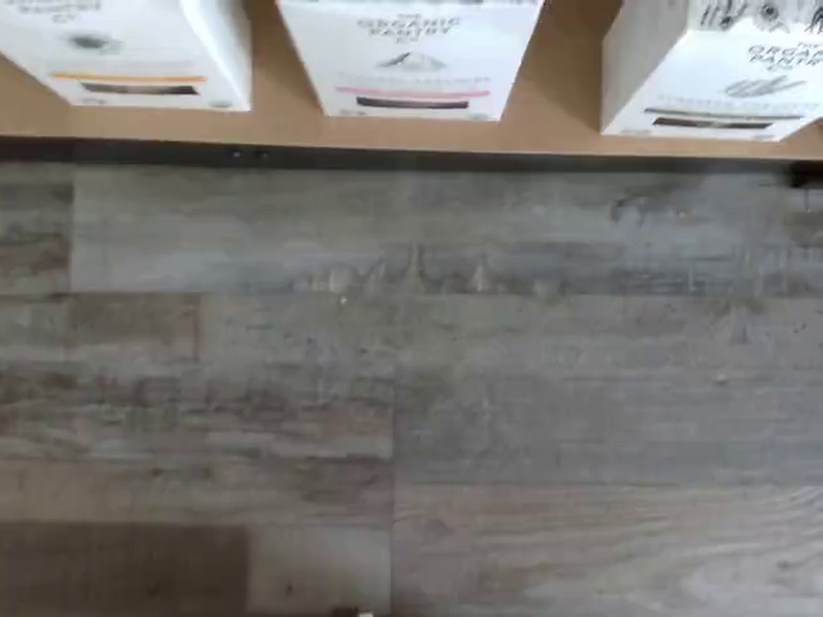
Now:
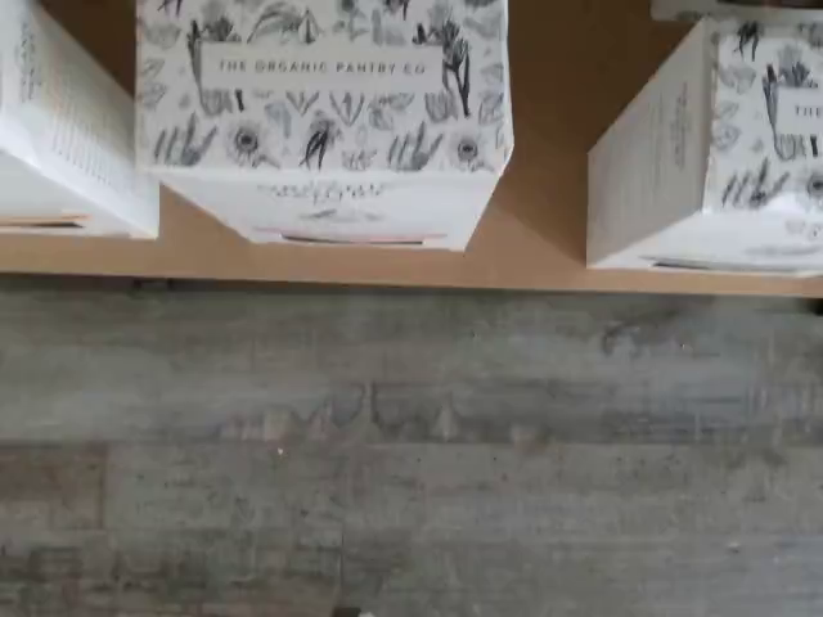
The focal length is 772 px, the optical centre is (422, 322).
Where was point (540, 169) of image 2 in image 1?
[562, 53]
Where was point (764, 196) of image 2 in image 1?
[731, 19]
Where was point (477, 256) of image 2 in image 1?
[510, 126]
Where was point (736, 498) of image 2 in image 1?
[722, 339]
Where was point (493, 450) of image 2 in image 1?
[519, 301]
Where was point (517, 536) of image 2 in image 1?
[539, 370]
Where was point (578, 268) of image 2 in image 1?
[593, 135]
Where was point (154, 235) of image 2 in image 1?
[248, 108]
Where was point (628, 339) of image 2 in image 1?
[634, 209]
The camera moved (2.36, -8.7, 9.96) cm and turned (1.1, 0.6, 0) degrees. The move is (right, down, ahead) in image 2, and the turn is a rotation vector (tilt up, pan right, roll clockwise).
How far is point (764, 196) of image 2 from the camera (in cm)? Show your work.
Same point in image 1: (731, 19)
Lens distortion: small
Corrected for the turn = (731, 19) rotated by (-1.1, -0.6, 0) degrees = (719, 37)
Parallax in y = 37 - 196 = -159 px
Pixels from centre = 37 - 322 = -285 px
Depth = (focal length × move down - pixels from centre × move ahead) / parallax = (772 × (-8.7) - (-285) × 9.96) / (-159) = (-6716.4 - (-2838.6)) / (-159) = -3877.8 / (-159) = 24.4 cm
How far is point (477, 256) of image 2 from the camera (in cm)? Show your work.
Same point in image 1: (510, 126)
Lens distortion: small
Corrected for the turn = (510, 126) rotated by (-1.1, -0.6, 0) degrees = (501, 142)
Parallax in y = 142 - 256 = -114 px
Pixels from centre = 142 - 322 = -180 px
Depth = (focal length × move down - pixels from centre × move ahead) / parallax = (772 × (-8.7) - (-180) × 9.96) / (-114) = (-6716.4 - (-1792.8)) / (-114) = -4923.6 / (-114) = 43.2 cm
